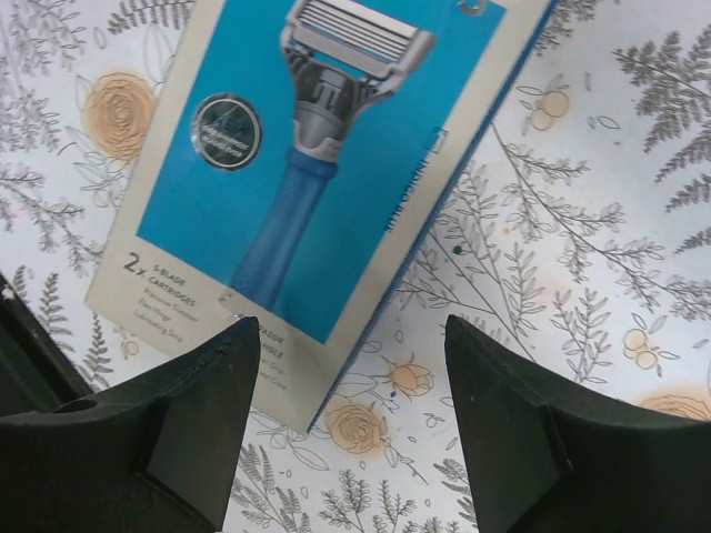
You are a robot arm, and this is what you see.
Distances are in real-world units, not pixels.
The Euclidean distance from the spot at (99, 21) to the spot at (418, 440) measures 247 mm.
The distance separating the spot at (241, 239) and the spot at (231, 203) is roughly 14 mm.
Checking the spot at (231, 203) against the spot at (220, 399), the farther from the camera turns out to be the spot at (231, 203).
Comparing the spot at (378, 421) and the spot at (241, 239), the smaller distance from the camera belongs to the spot at (241, 239).
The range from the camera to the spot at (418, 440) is 212 mm.
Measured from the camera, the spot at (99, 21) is 198 mm away.
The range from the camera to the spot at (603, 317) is 186 mm.
